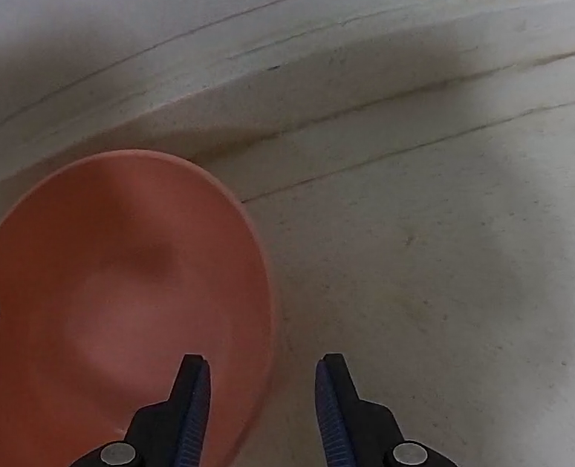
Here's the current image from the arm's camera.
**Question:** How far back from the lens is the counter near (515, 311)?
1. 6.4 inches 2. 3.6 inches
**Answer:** 1.

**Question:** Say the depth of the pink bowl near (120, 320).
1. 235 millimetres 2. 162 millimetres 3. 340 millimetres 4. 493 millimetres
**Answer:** 2.

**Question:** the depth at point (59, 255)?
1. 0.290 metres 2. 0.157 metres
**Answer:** 2.

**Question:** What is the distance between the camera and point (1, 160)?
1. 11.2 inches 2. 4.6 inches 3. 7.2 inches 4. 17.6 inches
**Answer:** 3.

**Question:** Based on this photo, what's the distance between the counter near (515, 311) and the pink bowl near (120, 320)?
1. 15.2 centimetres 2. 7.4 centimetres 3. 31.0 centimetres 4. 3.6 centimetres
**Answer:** 1.

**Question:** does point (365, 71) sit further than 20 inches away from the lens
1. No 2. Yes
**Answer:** 1.

